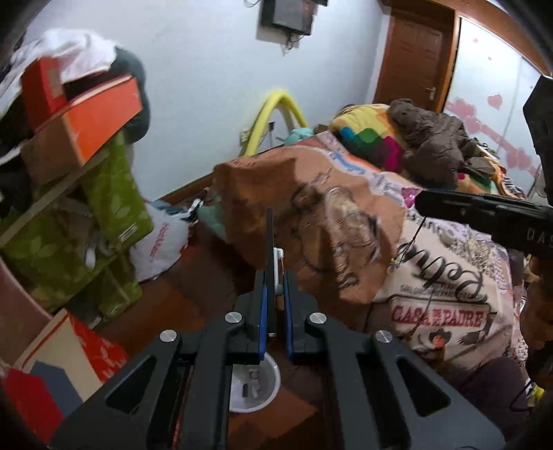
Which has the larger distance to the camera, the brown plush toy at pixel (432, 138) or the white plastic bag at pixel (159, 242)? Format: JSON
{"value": "white plastic bag"}
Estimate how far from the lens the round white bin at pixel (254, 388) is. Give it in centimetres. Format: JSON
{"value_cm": 50.5}
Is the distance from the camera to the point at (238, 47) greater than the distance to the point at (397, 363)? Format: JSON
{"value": true}
